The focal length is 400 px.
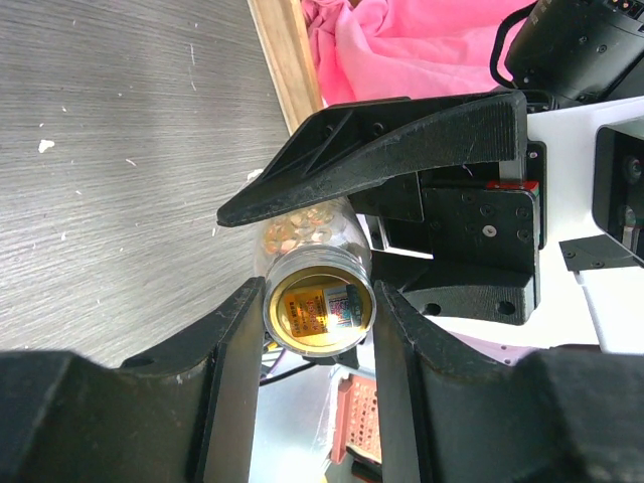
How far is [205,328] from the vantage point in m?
0.094

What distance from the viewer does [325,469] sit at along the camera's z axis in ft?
3.105

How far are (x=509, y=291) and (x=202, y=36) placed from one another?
0.334 metres

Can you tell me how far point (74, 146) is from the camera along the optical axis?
0.879 ft

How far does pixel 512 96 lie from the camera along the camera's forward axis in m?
0.129

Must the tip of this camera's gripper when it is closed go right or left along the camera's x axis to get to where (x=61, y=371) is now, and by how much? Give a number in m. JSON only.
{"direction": "left", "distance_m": 0.020}

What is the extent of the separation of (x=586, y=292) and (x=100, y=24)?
38.3 centimetres

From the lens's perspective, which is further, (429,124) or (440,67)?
(440,67)

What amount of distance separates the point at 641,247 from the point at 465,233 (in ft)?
0.207

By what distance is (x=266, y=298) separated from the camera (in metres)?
0.120

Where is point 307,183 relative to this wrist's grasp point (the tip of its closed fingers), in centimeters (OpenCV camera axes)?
(-0.4, -4.0, 0.5)

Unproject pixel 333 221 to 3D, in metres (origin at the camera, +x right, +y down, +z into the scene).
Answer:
(0.005, -0.009, 0.161)

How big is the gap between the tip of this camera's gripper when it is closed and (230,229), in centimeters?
31.1

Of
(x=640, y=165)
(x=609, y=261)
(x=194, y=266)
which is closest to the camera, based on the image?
(x=640, y=165)

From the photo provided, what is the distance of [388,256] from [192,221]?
241 mm

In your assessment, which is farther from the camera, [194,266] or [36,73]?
[194,266]

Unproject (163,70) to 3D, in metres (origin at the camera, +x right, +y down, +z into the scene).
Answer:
(-0.130, -0.141, 0.320)

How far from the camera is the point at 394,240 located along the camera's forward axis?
220 mm

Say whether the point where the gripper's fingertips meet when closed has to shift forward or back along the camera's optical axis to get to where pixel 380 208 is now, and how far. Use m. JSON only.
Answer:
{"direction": "forward", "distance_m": 0.055}

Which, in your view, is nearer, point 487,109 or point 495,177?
point 487,109

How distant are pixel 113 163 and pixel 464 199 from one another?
0.257m

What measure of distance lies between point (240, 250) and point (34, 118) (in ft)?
0.839

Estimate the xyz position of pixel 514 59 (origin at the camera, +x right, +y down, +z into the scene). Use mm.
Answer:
(99, -94, 200)

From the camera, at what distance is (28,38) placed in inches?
9.10

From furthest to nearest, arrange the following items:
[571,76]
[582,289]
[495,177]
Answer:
[582,289] → [571,76] → [495,177]

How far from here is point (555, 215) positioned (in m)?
0.163

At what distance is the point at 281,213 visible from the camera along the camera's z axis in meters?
0.159
